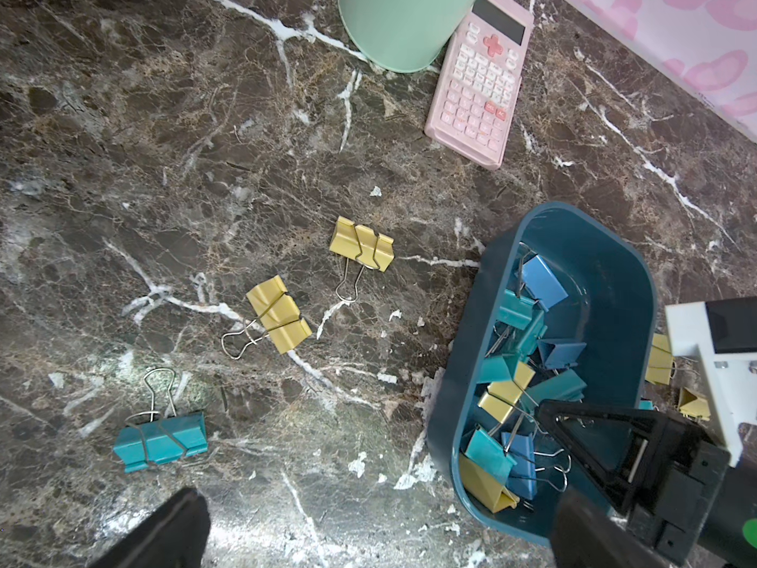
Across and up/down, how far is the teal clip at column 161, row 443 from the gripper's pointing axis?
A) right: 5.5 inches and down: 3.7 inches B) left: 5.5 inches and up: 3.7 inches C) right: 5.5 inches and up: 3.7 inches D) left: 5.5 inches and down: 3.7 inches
D
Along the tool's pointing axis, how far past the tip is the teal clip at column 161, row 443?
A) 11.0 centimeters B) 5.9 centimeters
A
